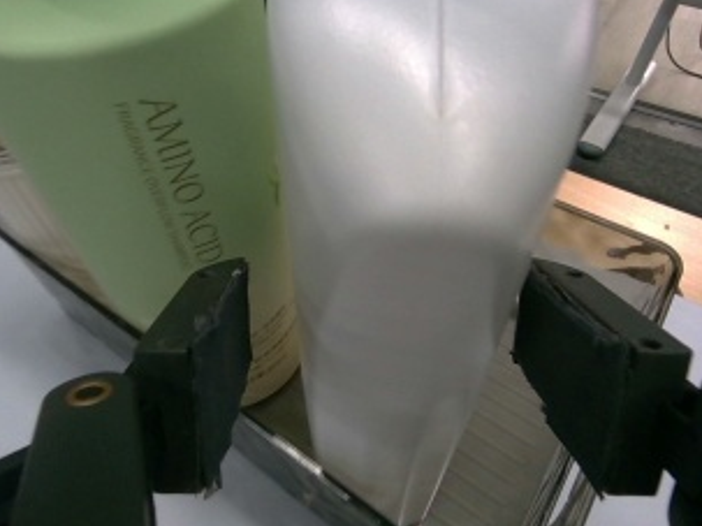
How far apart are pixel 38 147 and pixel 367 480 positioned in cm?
12.0

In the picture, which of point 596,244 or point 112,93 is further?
point 596,244

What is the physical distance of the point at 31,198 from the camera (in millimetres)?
187

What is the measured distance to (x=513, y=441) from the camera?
23.1 centimetres

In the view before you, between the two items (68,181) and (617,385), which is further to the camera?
(68,181)

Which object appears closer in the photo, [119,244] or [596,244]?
[119,244]

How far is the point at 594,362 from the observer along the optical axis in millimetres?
78

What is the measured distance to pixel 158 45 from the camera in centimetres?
10.3

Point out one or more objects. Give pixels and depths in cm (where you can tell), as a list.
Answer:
- white bottle (429,221)
- green bottle (140,137): 11.5 cm

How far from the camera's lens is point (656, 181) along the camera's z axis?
4.067 feet

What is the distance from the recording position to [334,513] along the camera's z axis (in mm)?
183

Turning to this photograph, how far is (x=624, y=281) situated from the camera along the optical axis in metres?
0.23

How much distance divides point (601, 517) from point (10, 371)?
0.950 feet

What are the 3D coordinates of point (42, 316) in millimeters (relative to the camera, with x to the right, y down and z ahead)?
(-173, 30, 277)

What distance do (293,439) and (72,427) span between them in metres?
0.18

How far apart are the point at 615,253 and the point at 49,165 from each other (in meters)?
0.21

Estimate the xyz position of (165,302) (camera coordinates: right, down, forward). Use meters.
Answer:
(-0.062, 0.013, 0.166)

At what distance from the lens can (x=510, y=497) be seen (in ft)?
0.71
